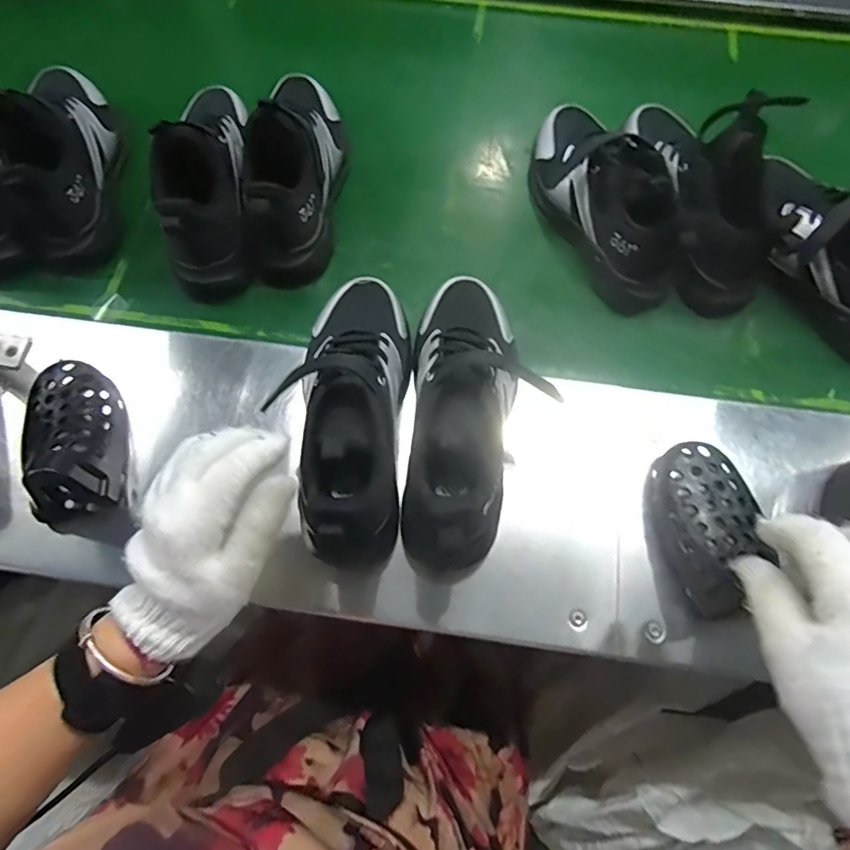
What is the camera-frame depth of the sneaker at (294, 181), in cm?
54.1
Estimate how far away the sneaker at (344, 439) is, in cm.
42.9
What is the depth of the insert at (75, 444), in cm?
45.7
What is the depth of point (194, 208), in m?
0.505
